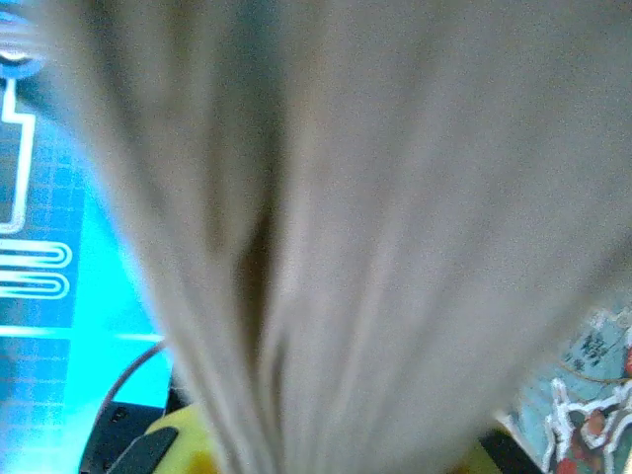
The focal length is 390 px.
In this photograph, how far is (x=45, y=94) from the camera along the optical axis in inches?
26.29

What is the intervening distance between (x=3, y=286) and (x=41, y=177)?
0.616 feet

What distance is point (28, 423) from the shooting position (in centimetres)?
59.5

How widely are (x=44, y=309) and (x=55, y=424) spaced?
180 mm

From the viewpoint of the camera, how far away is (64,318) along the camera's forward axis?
61.4 centimetres

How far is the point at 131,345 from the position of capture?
631 mm

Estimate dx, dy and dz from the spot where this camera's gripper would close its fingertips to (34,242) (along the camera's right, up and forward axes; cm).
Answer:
(-46.6, 3.2, 53.3)

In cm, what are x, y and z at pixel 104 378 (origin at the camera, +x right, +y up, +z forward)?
(-34.3, -22.1, 61.5)

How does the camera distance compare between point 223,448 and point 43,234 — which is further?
point 43,234

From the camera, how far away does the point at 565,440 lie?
0.30 m

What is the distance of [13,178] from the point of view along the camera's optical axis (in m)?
0.64

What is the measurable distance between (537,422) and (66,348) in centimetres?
65.2

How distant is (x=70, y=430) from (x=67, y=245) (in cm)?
29.4

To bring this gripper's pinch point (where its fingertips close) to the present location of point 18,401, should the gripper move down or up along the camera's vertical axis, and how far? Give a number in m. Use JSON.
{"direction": "down", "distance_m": 0.214}

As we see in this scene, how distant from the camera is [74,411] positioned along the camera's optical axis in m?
0.61

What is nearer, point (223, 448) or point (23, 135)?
point (223, 448)

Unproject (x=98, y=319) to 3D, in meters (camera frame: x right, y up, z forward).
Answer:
(-0.357, -0.128, 0.624)

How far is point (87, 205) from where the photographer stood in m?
0.65

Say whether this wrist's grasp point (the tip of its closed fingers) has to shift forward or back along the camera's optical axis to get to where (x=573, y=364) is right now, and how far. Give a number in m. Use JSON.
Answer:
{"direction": "forward", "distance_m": 0.198}

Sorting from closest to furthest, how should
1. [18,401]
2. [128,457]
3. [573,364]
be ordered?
[128,457] → [573,364] → [18,401]

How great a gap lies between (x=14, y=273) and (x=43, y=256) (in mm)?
49

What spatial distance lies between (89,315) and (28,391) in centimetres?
14.1

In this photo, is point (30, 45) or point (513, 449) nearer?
point (513, 449)

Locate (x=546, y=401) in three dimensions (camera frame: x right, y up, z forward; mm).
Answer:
(192, -135, 321)

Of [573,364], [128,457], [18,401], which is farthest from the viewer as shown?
[18,401]

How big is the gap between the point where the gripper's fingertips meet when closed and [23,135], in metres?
0.78

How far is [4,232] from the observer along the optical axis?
62.3cm
